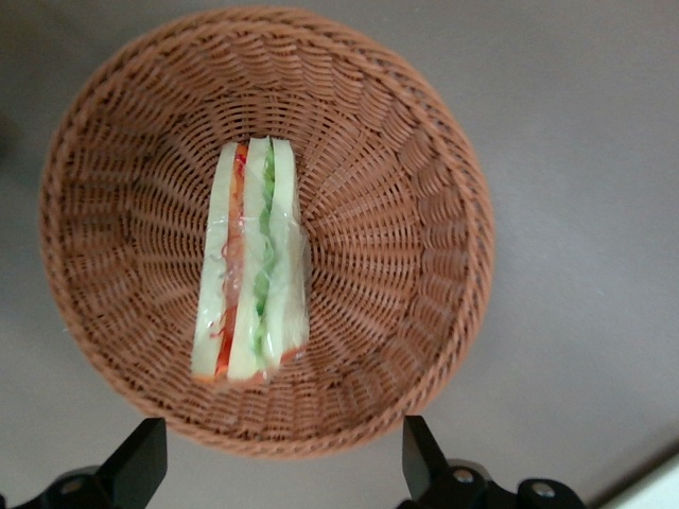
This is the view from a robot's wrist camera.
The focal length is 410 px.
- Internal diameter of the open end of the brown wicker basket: 271 mm
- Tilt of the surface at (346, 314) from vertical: 86 degrees
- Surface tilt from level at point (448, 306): 65 degrees
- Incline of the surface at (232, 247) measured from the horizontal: 40 degrees
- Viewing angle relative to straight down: 15 degrees
